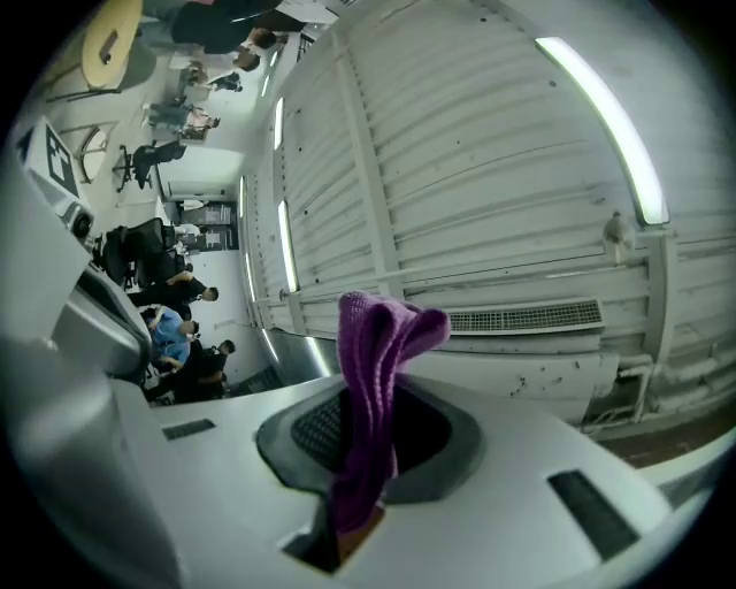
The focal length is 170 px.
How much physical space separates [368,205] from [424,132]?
748 millimetres

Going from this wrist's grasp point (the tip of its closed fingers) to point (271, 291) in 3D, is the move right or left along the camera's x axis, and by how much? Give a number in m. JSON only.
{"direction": "left", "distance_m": 2.250}

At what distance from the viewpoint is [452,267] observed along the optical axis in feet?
3.756

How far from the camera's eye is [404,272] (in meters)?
1.168

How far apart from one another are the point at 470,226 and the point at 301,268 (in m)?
2.251

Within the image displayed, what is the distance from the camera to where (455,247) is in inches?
43.79

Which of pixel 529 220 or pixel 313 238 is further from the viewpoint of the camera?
pixel 313 238

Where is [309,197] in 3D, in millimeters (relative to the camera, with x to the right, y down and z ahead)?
(-867, -1267, 2090)

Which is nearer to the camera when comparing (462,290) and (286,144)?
(462,290)

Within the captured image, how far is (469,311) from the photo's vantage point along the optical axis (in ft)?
3.078

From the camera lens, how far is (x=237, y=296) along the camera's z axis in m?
4.543

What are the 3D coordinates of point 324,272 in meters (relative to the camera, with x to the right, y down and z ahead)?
(-0.617, -0.241, 2.107)

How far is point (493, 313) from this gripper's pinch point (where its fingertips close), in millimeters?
991

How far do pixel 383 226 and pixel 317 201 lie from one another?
3.971 ft

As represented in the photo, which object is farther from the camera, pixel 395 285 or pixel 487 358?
pixel 395 285

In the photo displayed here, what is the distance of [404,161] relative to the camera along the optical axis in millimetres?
1206

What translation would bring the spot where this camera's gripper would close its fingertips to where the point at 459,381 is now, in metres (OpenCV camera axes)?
(0.517, 0.487, 0.807)

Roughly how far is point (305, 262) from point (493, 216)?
2.280m

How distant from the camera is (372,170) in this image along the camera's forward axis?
4.206 feet

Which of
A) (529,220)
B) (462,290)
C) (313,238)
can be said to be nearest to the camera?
(529,220)

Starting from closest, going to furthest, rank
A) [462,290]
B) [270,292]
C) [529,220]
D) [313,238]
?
[529,220]
[462,290]
[313,238]
[270,292]

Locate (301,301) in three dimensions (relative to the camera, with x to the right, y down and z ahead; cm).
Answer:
(-116.1, 17.0, 265.4)

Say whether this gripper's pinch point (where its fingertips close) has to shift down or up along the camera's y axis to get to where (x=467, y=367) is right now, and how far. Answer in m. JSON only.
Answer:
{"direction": "down", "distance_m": 0.385}

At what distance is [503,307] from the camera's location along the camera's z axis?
0.819m

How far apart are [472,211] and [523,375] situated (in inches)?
40.19

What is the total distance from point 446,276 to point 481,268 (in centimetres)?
24.4

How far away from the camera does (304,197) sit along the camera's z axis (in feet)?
7.126
